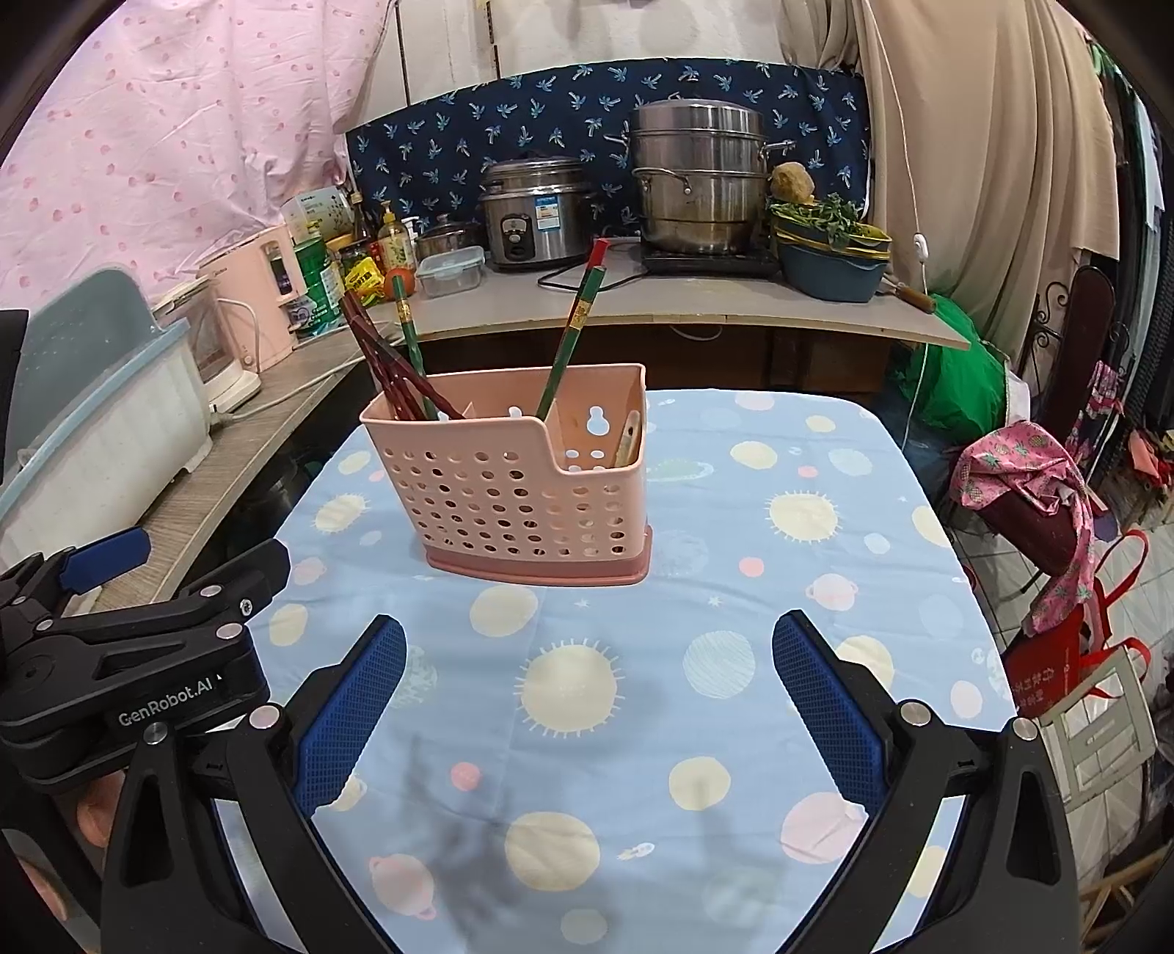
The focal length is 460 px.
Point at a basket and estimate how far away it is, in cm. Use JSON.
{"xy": [503, 494], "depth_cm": 28.9}
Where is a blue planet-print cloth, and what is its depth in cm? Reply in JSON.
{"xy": [601, 770], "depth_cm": 23.2}
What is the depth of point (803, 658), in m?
0.086
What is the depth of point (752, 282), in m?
0.784
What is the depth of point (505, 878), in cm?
18.3
